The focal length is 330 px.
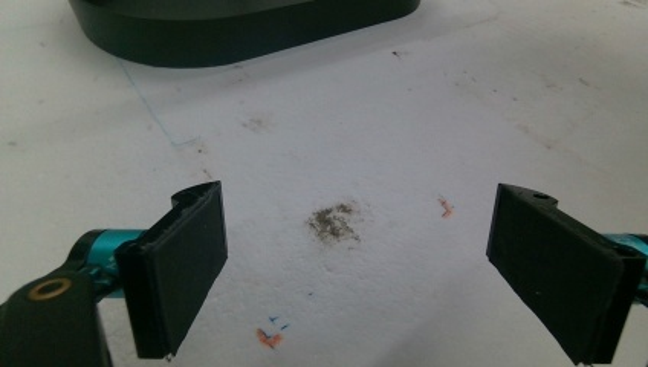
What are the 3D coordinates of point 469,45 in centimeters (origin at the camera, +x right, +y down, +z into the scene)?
(11.8, -11.3, 26.8)

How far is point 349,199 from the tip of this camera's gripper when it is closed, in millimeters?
44

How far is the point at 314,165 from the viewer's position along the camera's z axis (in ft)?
0.55

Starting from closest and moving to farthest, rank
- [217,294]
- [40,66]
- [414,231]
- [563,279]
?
1. [563,279]
2. [217,294]
3. [414,231]
4. [40,66]

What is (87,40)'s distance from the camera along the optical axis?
8.45 inches

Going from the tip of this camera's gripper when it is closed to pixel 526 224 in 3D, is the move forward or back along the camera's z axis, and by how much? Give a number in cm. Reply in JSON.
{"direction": "back", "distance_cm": 3.1}

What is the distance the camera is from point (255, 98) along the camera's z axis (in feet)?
0.65

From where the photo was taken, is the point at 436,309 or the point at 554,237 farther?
the point at 436,309

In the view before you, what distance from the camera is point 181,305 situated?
71 millimetres

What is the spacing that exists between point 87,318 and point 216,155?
0.398ft

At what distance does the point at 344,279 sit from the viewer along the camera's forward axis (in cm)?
13.3

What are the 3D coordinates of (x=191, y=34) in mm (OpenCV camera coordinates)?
(-76, -86, 190)

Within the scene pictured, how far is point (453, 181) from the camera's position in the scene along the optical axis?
17.3 cm

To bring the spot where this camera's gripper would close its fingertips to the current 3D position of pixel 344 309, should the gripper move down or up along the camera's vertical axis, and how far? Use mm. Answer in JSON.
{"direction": "down", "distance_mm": 40}

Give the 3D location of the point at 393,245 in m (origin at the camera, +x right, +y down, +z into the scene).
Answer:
(0.030, 0.027, 0.145)

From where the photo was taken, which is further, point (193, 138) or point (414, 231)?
point (193, 138)

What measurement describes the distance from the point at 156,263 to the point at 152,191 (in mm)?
98

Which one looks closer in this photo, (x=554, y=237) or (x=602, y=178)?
(x=554, y=237)

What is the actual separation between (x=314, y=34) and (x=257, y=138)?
10.8 centimetres

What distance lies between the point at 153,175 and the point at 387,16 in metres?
0.22

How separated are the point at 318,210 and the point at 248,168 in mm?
41

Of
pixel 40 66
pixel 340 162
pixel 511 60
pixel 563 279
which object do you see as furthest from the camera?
pixel 511 60

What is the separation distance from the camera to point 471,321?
5.03 inches

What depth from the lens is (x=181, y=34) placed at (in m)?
0.19

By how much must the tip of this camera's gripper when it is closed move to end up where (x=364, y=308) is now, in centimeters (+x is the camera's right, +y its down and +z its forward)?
(0.6, 4.0, 1.3)

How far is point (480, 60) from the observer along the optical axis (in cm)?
25.5

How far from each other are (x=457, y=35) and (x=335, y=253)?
231 millimetres
